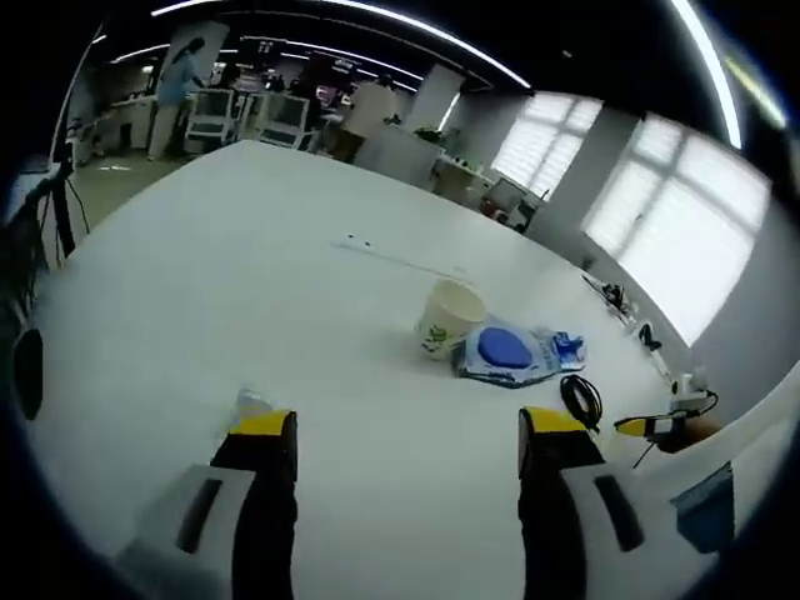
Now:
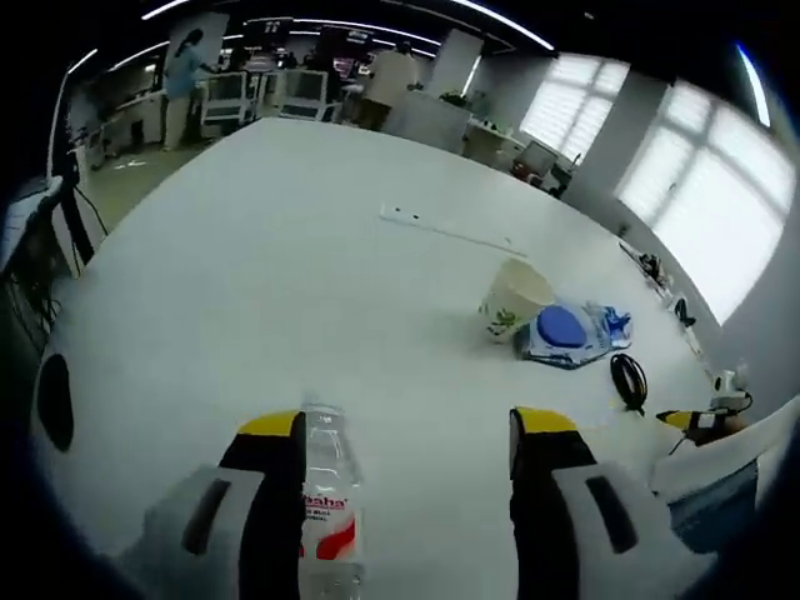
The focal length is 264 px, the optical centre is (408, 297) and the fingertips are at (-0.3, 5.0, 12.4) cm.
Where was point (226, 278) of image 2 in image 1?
[191, 283]
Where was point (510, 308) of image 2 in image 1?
[441, 324]
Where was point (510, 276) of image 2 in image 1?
[444, 298]
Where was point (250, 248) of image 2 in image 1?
[215, 260]
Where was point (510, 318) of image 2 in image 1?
[441, 334]
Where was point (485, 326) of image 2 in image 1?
[420, 343]
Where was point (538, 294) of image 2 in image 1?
[471, 313]
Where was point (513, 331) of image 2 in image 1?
[448, 349]
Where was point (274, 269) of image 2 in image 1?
[233, 280]
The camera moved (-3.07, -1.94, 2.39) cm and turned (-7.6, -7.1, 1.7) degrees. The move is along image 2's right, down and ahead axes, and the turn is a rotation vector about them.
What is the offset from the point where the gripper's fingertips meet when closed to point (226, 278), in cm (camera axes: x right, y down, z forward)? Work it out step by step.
In image 1: (191, 283)
Lens distortion: too large to triangulate
Depth ≈ 23.6 cm
Right of the camera ≈ -19.6 cm
Down from the camera ≈ -2.1 cm
From the fingertips = (right, down, depth) − fingertips = (-19.6, -2.1, 23.6) − (-0.3, 5.0, 12.4) = (-19.3, -7.1, 11.2) cm
Would closing now pinch that exact spot? no
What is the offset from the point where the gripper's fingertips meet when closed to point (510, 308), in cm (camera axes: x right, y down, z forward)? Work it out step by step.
In image 1: (441, 324)
Lens distortion: too large to triangulate
Depth ≈ 25.0 cm
Right of the camera ≈ 10.2 cm
Down from the camera ≈ 1.1 cm
From the fingertips = (right, down, depth) − fingertips = (10.2, 1.1, 25.0) − (-0.3, 5.0, 12.4) = (10.5, -3.9, 12.6) cm
Would closing now pinch that exact spot? no
